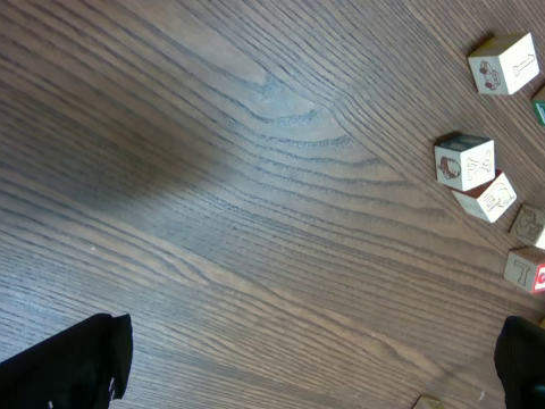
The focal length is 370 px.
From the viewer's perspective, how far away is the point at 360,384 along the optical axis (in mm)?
336

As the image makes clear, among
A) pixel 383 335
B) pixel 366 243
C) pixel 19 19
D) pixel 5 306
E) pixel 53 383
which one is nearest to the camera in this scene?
pixel 53 383

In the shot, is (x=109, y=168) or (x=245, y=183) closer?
(x=109, y=168)

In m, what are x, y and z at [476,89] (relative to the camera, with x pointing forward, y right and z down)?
(0.275, 0.159, -0.090)

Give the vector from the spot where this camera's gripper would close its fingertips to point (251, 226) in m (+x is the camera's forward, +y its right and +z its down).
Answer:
(0.161, -0.020, -0.019)

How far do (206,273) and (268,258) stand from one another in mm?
45

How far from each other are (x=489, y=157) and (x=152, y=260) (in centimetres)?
24.8

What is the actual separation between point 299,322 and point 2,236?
20.3 cm

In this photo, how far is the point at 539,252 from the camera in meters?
0.327

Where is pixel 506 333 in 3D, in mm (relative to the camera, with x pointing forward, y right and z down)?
(82, 55, 30)

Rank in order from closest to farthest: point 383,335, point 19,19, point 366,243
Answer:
point 19,19, point 366,243, point 383,335

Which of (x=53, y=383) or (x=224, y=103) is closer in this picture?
(x=53, y=383)

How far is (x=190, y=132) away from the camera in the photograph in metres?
0.226

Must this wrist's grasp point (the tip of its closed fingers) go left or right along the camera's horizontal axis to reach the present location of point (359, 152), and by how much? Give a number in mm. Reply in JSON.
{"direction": "right", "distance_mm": 57}

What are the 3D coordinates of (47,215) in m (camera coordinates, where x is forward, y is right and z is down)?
(0.219, -0.128, 0.006)

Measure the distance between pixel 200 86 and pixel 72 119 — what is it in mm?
71

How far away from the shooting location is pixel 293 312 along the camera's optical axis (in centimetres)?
28.8

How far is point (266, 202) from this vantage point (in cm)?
25.4

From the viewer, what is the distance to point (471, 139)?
10.58 inches

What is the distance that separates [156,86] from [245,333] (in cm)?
18.4

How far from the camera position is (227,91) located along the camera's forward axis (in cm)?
22.5

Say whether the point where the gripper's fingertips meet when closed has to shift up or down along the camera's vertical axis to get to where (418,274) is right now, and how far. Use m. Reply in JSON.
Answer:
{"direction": "down", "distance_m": 0.027}

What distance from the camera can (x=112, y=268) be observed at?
0.782 feet

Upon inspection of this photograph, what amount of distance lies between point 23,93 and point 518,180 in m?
0.372

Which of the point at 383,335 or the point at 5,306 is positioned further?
the point at 383,335

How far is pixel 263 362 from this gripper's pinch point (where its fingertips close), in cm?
22.1

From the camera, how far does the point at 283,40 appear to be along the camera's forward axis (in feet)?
0.738
